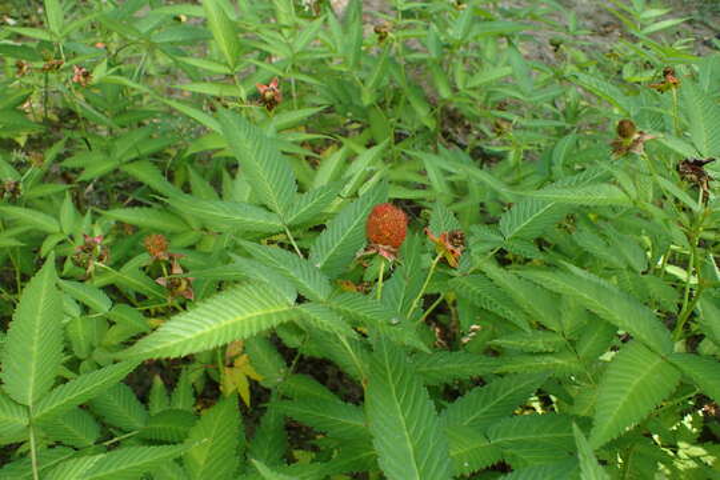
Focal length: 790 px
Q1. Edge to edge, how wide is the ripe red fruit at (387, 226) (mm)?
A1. 19 mm

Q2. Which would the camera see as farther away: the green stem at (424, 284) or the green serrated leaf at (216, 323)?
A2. the green stem

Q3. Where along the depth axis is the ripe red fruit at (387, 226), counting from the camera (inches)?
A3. 14.0 in

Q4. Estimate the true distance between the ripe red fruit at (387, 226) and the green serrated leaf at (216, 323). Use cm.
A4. 9.7 cm

